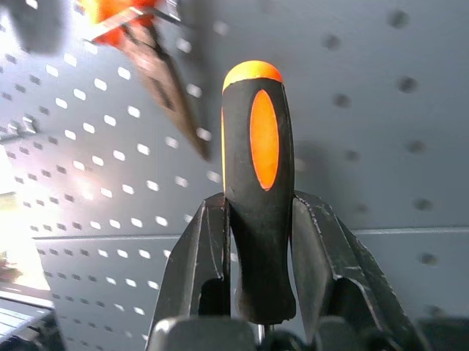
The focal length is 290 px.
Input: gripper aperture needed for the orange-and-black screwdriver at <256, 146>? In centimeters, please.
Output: 2.1 cm
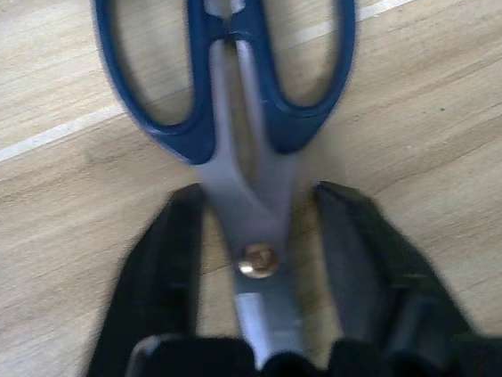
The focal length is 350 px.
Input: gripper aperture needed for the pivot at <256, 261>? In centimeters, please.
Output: 1.1 cm
